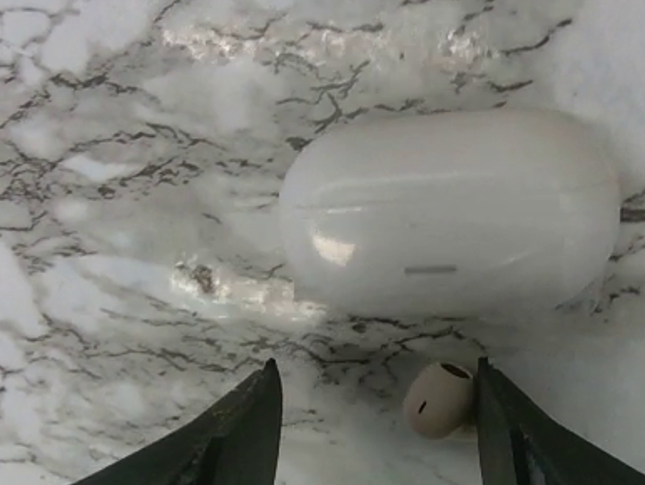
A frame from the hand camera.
Need the camera-distance difference: the point at (77, 22) minus the point at (578, 134). Measure in inches. A rough figure will do.
=> 2 inches
Measure how far the point at (192, 181) and the point at (578, 134) are from each other.
[A] 7 inches
[B] 4 inches
=> [B] 4 inches
Checking: how far is the point at (403, 392) from my camera right now?
[A] 6 inches
[B] 29 inches
[C] 13 inches
=> [A] 6 inches
distance from camera to the point at (192, 181)?
[A] 3 inches
[B] 14 inches
[C] 1 inch
[D] 6 inches
=> [D] 6 inches
Could you check which is nearer to the camera, the point at (192, 144) or the point at (423, 148)?
[A] the point at (192, 144)
[B] the point at (423, 148)
=> [B] the point at (423, 148)
